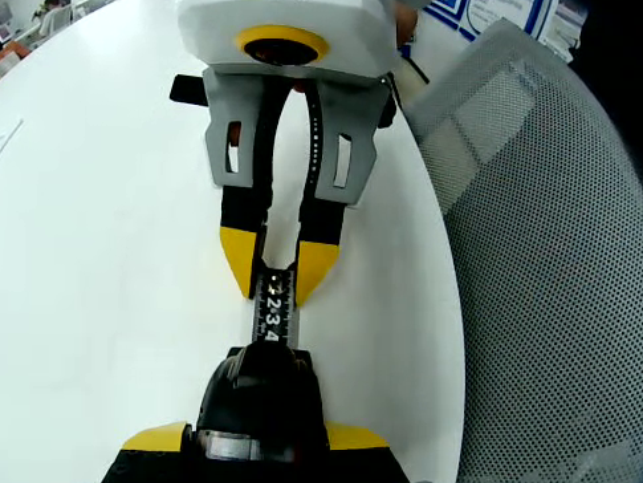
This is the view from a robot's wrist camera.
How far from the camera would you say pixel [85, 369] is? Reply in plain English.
12.4 centimeters or so.
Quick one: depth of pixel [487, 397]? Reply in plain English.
17.2 centimeters or so.
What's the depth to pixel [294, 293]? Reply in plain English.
The camera is 17.1 centimeters from pixel [294, 293].
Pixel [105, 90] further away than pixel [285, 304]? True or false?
true
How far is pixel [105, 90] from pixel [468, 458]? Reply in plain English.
It comes to 59.2 centimeters.
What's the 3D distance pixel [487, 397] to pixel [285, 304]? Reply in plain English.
That's roughly 17.9 centimeters.
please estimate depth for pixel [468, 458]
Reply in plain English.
About 15.2 centimeters.
